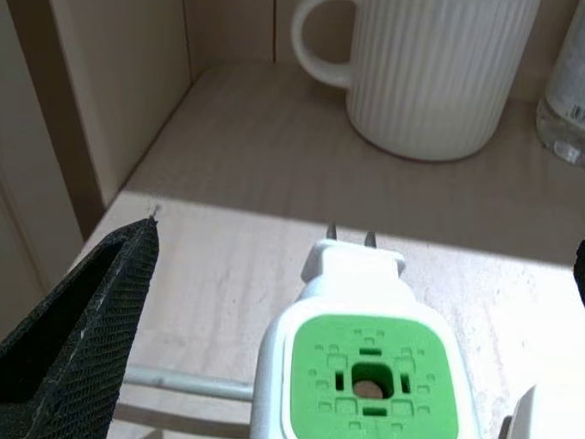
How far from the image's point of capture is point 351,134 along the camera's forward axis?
0.323 m

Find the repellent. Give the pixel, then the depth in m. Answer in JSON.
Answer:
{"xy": [367, 425], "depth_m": 0.105}

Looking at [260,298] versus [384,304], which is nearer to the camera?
[384,304]

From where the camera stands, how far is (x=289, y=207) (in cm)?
27.8

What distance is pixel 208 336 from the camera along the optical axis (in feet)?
0.733

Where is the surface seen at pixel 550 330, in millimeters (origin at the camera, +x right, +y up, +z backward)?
(107, -46, -225)

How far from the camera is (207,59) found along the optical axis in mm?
382

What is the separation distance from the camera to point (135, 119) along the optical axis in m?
0.287

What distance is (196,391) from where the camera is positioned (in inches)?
7.86

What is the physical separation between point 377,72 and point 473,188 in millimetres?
77

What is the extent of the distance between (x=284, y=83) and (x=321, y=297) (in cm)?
25.5

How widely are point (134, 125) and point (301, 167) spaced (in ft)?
0.280

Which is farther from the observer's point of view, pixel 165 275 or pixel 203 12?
pixel 203 12

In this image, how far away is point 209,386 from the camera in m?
0.200

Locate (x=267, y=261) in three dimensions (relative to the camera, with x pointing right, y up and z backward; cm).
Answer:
(-1.1, -1.9, -25.3)

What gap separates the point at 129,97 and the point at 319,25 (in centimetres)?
11.4

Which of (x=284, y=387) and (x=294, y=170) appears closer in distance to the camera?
(x=284, y=387)

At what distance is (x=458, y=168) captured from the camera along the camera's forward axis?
303 mm
